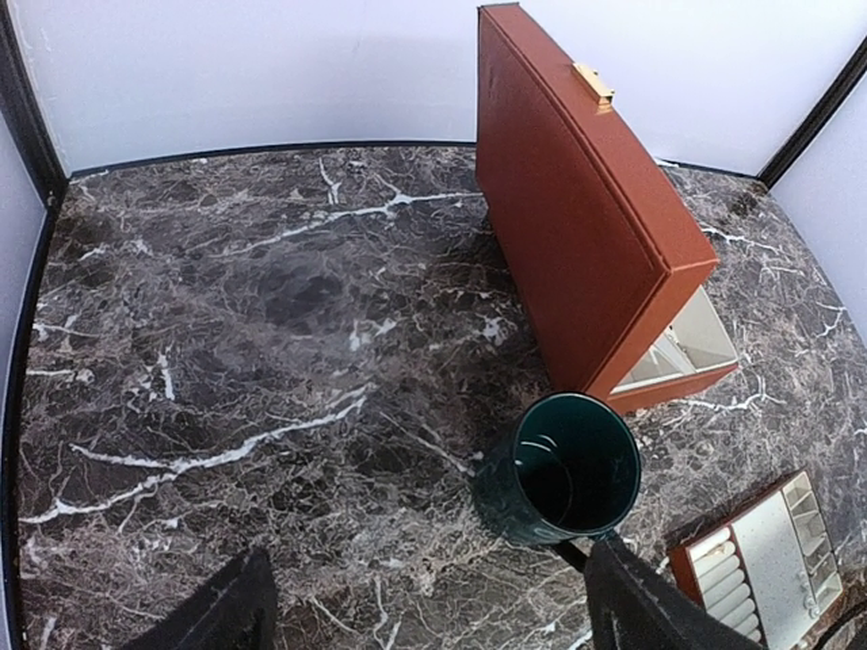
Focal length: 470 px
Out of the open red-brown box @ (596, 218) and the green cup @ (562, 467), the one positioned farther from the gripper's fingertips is the green cup.
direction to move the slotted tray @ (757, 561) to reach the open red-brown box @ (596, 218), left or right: left
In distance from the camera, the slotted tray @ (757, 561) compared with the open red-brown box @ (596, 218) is farther.
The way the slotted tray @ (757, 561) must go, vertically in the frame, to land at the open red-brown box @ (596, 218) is up.
